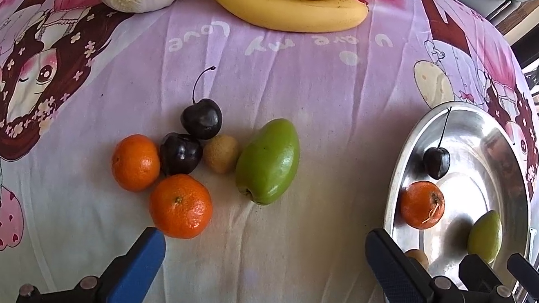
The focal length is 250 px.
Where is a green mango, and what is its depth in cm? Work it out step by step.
Position in the image: (265, 169)
Opposite edges: (247, 144), (294, 177)
Apparent size = sqrt((294 - 247)**2 + (177 - 144)**2) = 57 px
True size ~ 3.5 cm
Depth = focal length * true size / apparent size = 250 * 3.5 / 57 = 15.4 cm
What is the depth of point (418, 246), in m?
0.17
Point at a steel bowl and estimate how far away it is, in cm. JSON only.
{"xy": [470, 140], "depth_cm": 19.5}
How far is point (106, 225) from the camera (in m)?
0.15
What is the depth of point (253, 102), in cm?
18.6
